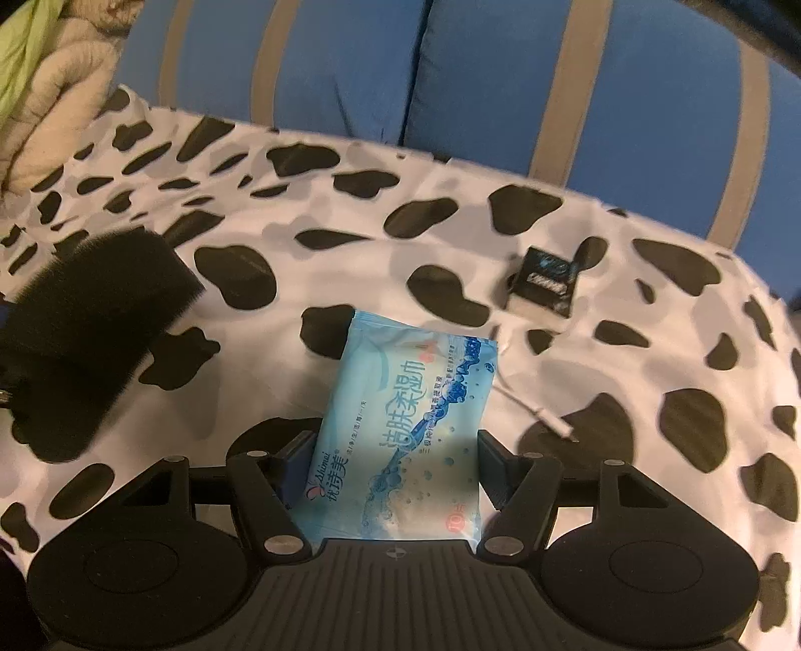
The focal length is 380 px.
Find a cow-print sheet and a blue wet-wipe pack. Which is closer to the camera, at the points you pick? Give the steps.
Cow-print sheet: pixel (671, 371), depth ≈ 23.2 cm
Blue wet-wipe pack: pixel (393, 471), depth ≈ 12.1 cm
Depths: 12.1 < 23.2
Closer to the camera: blue wet-wipe pack
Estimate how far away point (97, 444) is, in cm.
16.9
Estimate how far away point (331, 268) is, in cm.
28.9
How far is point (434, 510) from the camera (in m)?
0.114
